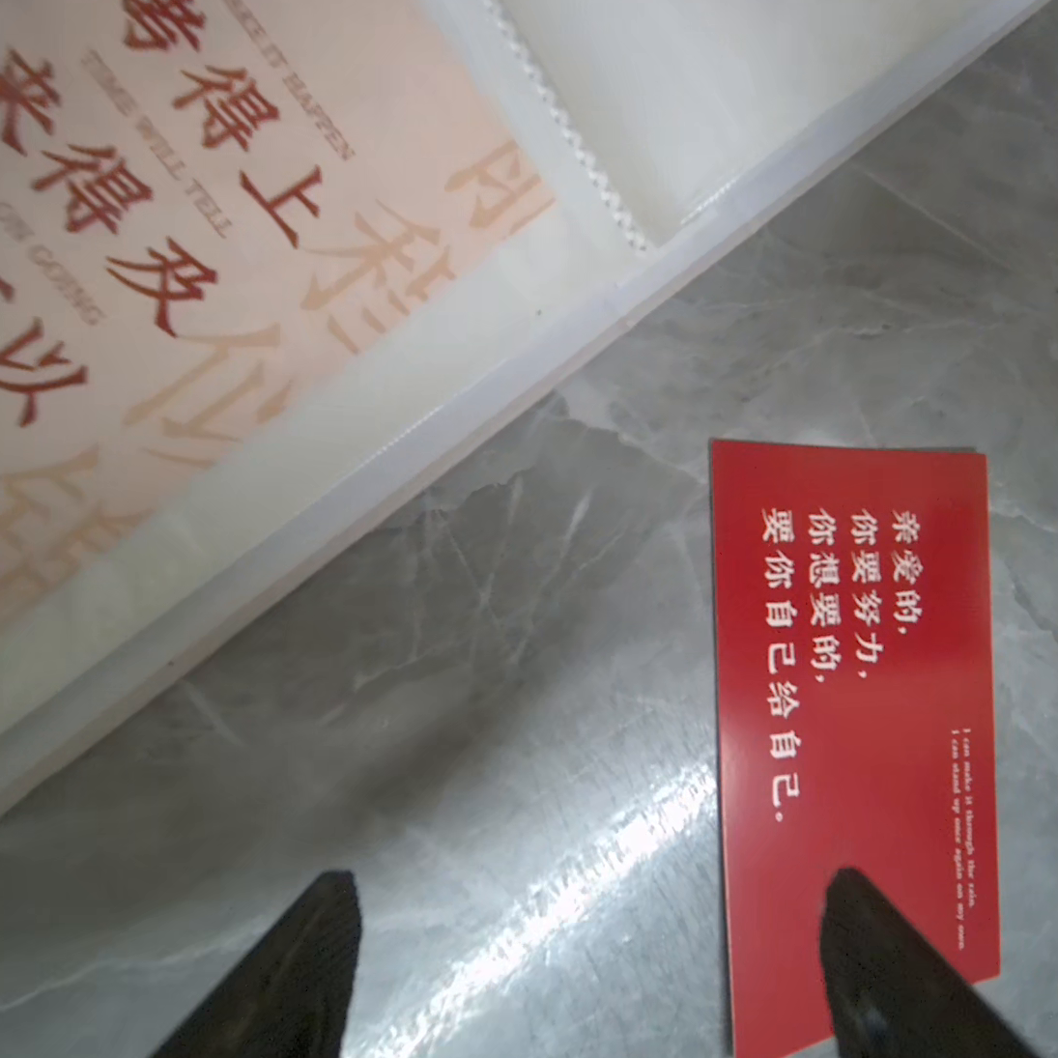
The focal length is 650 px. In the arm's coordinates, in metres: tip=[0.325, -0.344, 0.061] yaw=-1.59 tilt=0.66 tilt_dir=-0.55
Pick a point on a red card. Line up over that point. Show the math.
Red card: pixel (852, 537)
Spot straight below the gripper: (505, 815)
Gap right in the image ≈ 0.096 m
Gap up in the image ≈ 0.059 m
Image right, in the arm's axes = (cos(yaw), sin(yaw)) = (cos(-1.59), sin(-1.59)) = (-0.019, -1.000)
Image up, in the arm's axes = (-sin(yaw), cos(yaw)) = (1.000, -0.019)
Move = gap right · image right + gap up · image up = 0.096 · (-0.019, -1.000) + 0.059 · (1.000, -0.019) = (0.057, -0.097) m
New position = tip + move = (0.325, -0.344) + (0.057, -0.097) = (0.382, -0.441) m
Distance to move = √(0.057² + (-0.097)²) = 0.113 m
Lined up already (within 0.02 m)? 0.113 ≥ 0.02, so no
